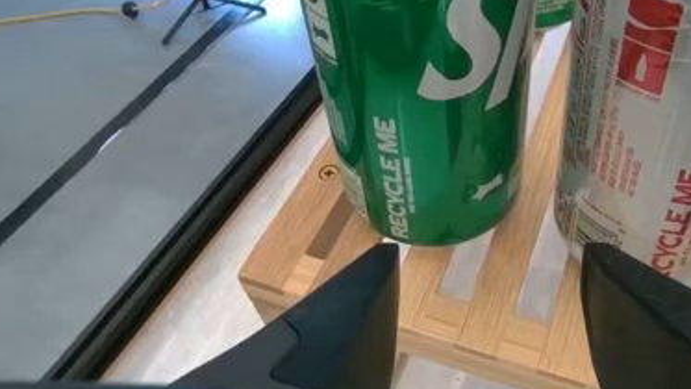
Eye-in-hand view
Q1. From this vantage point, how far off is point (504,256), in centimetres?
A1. 20.6

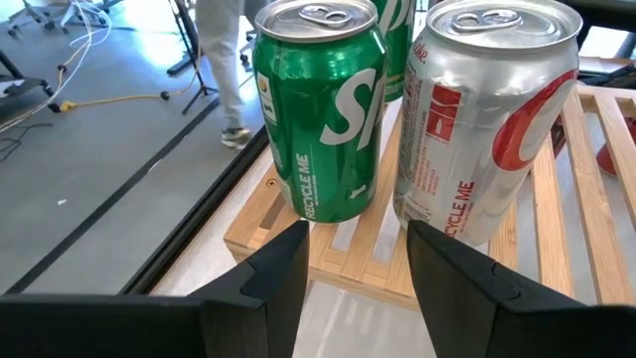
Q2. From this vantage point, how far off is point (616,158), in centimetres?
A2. 23.9

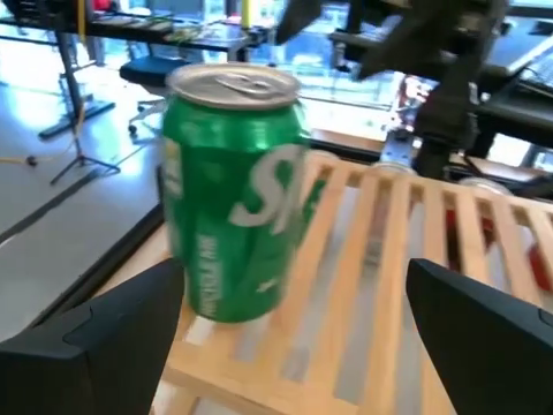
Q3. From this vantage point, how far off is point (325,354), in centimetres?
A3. 19.6

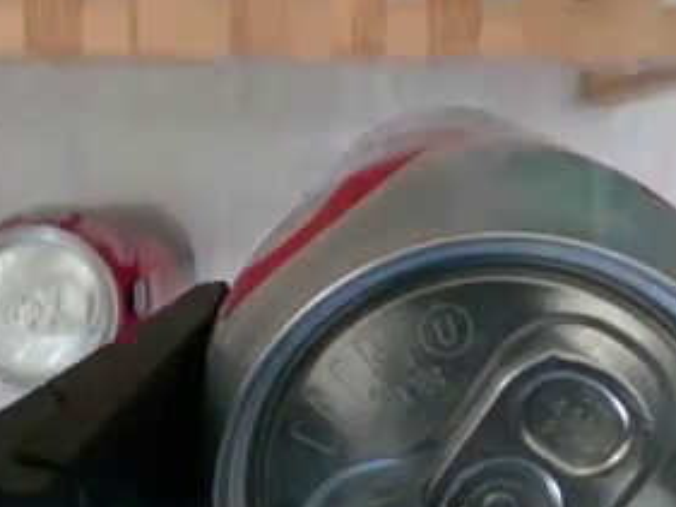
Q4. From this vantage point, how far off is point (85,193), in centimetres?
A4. 37.5

